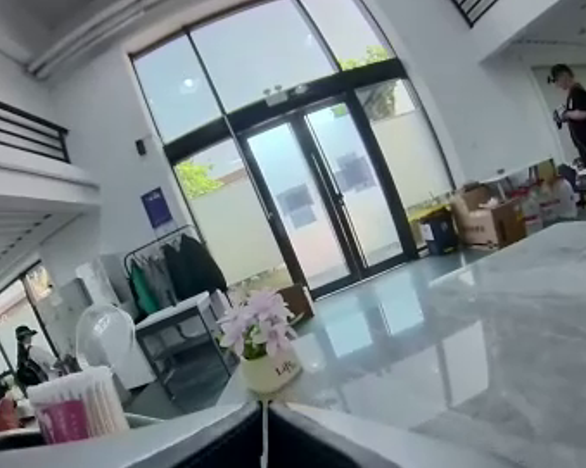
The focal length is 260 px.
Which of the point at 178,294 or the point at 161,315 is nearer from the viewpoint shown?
the point at 161,315

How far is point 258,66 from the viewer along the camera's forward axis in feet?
10.65

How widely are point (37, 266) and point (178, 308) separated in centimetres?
308.1

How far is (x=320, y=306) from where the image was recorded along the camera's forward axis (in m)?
2.97

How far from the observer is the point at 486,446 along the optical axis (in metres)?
0.19

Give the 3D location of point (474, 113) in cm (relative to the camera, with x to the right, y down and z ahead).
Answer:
(241.8, -167.2, 309.3)

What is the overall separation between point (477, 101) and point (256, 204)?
3.31 metres

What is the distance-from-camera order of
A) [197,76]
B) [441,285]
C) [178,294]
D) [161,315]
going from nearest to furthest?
[441,285] → [161,315] → [178,294] → [197,76]

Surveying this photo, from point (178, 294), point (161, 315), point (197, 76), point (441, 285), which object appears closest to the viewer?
point (441, 285)

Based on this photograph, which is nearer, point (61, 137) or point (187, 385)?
point (187, 385)

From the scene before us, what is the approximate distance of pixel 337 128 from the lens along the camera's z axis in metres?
3.31

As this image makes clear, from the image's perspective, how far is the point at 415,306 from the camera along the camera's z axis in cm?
59.5

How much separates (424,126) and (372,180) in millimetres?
1130

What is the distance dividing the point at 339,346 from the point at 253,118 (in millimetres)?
3213

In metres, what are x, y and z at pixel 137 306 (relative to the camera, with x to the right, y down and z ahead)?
(-1.791, 0.799, 2.615)

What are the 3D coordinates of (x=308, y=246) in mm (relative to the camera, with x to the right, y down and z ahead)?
(196, 149, 3271)

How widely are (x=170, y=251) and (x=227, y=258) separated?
750 mm

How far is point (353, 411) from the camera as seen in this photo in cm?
32.8

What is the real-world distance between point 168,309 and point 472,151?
4014 millimetres

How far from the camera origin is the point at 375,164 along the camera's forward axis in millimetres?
3307

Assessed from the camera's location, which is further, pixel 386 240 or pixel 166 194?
pixel 386 240

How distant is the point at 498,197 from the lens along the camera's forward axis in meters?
2.67

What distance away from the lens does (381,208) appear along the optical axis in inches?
130.78
